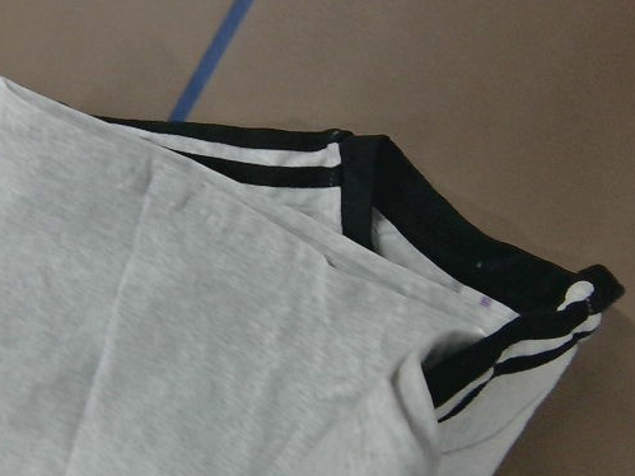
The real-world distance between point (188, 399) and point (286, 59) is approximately 0.200 m.
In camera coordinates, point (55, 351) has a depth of 0.359 m.
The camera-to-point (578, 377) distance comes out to 0.293 m.
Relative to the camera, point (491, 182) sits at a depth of 0.299 m.
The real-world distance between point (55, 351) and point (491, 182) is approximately 0.276 m.
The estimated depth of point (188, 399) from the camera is 0.338 m.
